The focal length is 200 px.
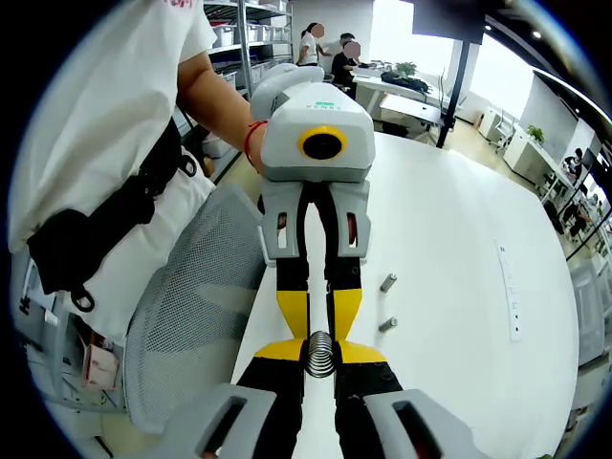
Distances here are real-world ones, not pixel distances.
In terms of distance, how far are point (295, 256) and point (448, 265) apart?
1.288ft

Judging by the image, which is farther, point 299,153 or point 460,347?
point 460,347

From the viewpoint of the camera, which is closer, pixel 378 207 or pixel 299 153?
pixel 299 153

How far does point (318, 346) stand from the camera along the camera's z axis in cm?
10.4

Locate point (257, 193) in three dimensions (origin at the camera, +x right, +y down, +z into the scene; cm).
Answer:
(-46.2, -41.1, 156.0)

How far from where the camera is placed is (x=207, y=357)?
26.6cm

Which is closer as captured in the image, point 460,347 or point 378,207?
point 460,347

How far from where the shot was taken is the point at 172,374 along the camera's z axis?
19.3 cm

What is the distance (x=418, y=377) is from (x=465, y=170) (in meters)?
0.73

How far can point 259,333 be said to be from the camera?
0.31 metres

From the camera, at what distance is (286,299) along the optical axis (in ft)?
0.43

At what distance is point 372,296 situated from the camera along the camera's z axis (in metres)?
0.35

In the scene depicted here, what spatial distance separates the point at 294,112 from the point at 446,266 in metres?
0.43

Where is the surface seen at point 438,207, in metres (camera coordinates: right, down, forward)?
(0.334, -0.101, 0.471)

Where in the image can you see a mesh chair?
(192, 316)

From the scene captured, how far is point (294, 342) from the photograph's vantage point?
0.325 feet

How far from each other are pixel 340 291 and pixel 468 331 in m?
0.36

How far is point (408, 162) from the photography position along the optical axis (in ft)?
1.91
